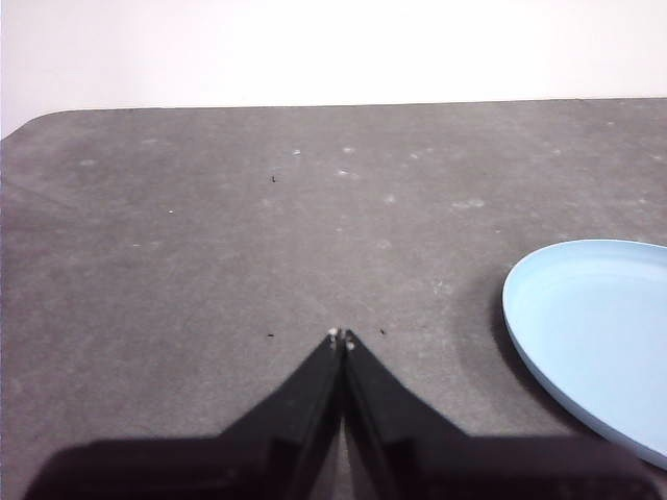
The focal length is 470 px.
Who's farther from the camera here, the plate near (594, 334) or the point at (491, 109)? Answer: point at (491, 109)
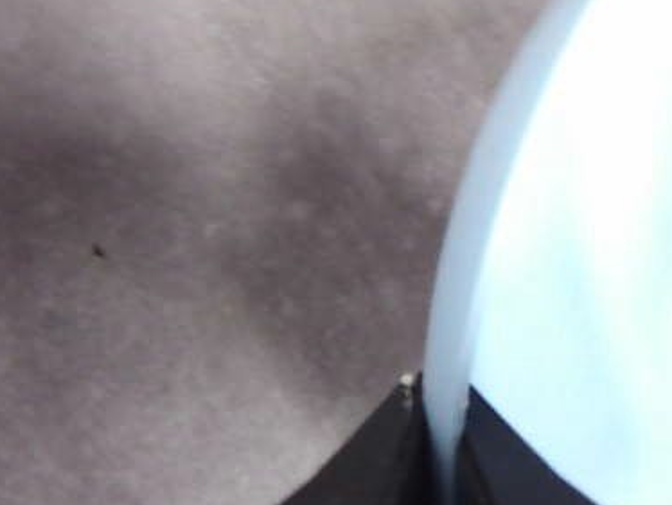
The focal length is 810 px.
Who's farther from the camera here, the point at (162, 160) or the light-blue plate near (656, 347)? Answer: point at (162, 160)
